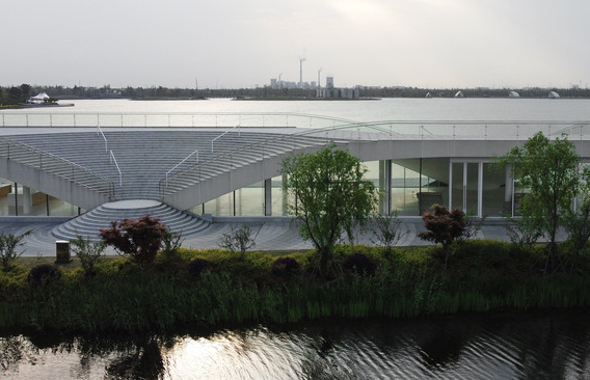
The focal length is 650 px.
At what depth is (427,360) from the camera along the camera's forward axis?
1557 centimetres

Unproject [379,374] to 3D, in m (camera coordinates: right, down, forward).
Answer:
(1.94, 4.21, 14.80)

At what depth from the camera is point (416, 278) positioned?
19.7m

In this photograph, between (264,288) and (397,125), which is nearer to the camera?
(264,288)

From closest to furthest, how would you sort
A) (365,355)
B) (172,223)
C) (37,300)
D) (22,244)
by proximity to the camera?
(365,355) < (37,300) < (22,244) < (172,223)

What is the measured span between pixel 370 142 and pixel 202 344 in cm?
1472

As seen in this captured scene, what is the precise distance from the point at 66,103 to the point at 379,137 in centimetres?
4247

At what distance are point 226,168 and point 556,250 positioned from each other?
15.1m

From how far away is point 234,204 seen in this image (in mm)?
29736

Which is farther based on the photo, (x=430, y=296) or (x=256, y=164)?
(x=256, y=164)

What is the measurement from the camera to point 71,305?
18196 millimetres

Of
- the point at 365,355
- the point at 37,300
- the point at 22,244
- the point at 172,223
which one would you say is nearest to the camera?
the point at 365,355

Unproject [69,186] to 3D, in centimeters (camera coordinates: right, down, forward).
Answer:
(-993, -16, 2909)

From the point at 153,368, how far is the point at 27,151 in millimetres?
19150

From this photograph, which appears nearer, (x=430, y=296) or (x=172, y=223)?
(x=430, y=296)

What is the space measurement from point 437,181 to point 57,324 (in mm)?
17746

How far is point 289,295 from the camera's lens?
18810mm

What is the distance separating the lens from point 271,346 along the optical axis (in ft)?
54.5

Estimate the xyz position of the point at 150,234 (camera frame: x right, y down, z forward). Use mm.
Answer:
(-4472, 1365, 20325)

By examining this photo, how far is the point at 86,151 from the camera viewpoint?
33.9 m

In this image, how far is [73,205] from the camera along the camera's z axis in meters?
29.5

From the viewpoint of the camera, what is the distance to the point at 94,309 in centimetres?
1798

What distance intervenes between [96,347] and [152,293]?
2.32m
